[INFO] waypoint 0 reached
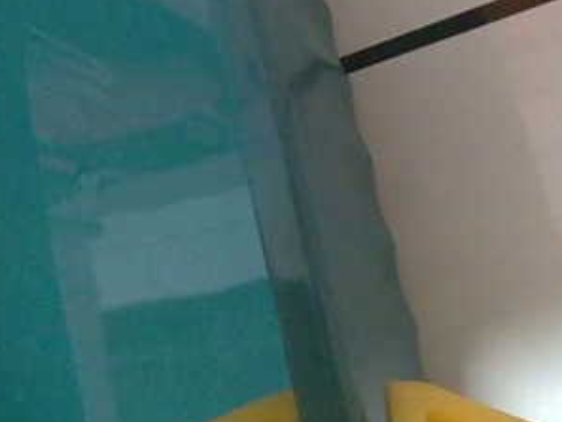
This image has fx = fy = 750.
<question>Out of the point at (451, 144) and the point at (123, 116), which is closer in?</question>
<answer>point at (451, 144)</answer>
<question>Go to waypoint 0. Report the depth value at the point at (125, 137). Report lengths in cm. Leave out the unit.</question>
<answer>18.3</answer>
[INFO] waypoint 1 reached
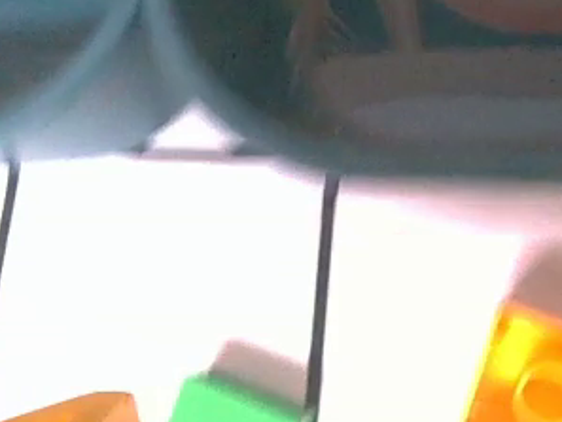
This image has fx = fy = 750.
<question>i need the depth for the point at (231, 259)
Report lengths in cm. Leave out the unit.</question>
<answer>20.7</answer>
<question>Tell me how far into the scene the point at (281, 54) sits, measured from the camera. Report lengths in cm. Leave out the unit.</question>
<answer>19.7</answer>
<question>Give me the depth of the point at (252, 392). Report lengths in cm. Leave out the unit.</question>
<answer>19.9</answer>
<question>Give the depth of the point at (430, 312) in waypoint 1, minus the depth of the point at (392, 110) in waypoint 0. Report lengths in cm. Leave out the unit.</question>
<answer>4.4</answer>
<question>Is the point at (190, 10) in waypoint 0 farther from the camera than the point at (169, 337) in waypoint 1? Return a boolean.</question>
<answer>false</answer>
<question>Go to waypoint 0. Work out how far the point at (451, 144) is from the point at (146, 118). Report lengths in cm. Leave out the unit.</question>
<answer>7.7</answer>
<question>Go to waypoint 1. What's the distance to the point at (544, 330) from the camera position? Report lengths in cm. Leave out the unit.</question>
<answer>15.8</answer>
